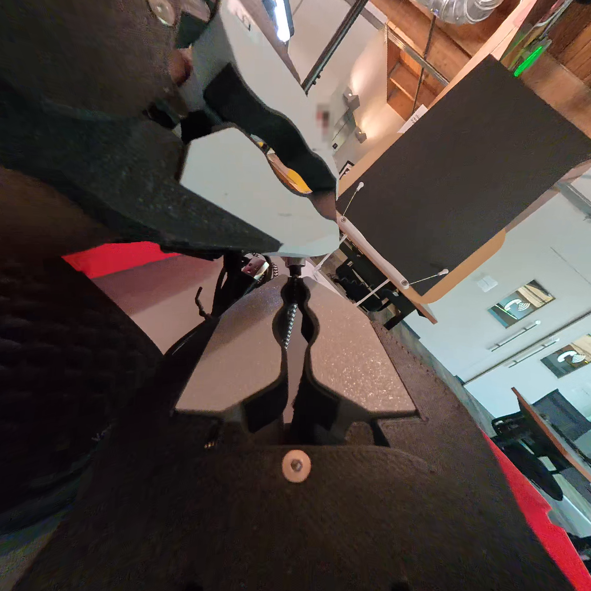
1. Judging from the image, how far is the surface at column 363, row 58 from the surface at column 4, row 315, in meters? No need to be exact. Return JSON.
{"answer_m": 5.8}
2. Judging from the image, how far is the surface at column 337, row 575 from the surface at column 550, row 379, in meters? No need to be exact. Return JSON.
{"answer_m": 6.0}
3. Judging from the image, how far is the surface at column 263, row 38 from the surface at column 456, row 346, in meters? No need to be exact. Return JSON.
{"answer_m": 5.4}
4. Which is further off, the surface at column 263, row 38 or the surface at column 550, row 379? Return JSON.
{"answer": "surface at column 550, row 379"}
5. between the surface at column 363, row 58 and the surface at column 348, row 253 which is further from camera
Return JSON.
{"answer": "surface at column 363, row 58"}
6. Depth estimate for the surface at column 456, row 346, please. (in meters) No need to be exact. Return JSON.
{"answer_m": 4.5}
